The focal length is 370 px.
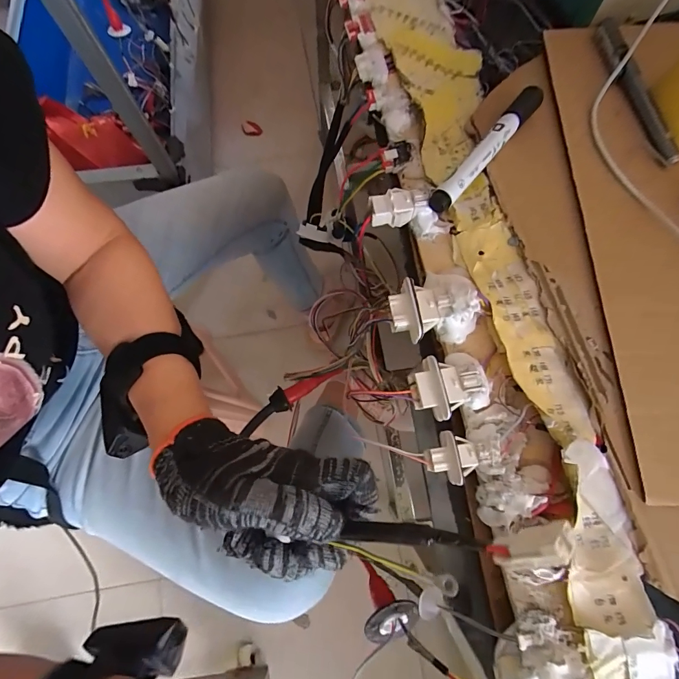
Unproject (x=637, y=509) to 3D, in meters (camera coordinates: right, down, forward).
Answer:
(0.180, 0.103, 0.221)

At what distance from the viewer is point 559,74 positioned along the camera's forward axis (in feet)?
1.018

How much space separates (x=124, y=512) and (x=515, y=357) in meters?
0.433

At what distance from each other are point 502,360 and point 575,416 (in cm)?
5.6

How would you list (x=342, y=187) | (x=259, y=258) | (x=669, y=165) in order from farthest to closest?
(x=259, y=258), (x=342, y=187), (x=669, y=165)

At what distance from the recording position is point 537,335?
0.253 meters

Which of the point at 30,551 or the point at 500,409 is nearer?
the point at 500,409

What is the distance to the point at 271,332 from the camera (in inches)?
43.42

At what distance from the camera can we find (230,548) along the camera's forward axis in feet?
0.743

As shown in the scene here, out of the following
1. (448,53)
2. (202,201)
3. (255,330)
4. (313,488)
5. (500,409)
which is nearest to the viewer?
(313,488)

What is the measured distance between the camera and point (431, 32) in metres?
0.330

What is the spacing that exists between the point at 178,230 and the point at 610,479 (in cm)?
62.4

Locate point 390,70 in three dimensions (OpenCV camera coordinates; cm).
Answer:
(4.5, -23.6, 32.0)

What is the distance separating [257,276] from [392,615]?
3.046 feet

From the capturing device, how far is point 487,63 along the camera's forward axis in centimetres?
32.0

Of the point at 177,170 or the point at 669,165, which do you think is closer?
the point at 669,165

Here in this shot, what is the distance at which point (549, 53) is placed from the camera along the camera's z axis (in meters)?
0.317

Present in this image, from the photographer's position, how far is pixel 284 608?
37.9 centimetres

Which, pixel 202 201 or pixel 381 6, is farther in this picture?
pixel 202 201

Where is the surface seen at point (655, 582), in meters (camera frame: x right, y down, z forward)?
(0.185, 0.142, 0.213)

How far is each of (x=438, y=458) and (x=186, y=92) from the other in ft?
3.727

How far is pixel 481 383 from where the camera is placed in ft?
0.775
